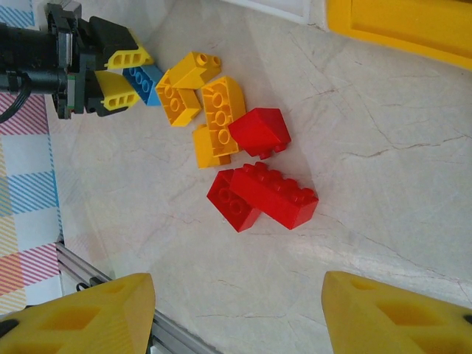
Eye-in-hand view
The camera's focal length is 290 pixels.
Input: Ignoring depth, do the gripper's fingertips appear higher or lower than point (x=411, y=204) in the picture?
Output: The gripper's fingertips are lower in the picture.
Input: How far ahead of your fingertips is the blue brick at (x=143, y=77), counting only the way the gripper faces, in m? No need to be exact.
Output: About 0.26 meters, forward only.
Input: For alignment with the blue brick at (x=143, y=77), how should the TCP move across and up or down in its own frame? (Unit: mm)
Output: Shift 99 millimeters left and 32 millimeters up.
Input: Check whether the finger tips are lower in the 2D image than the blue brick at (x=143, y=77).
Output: Yes.
